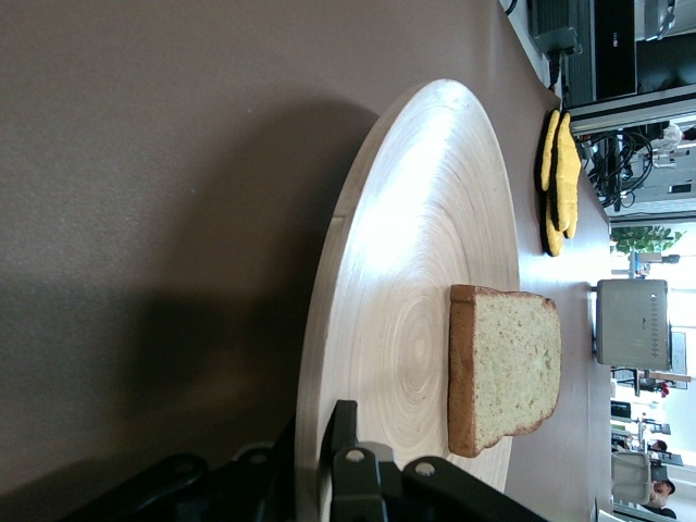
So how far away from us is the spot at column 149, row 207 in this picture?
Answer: 13.5 centimetres
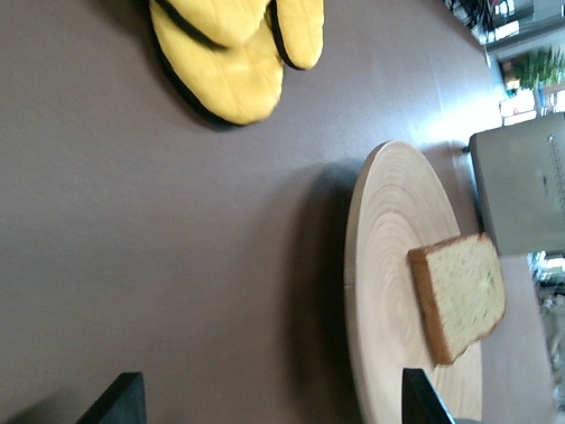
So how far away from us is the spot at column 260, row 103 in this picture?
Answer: 25.6 centimetres
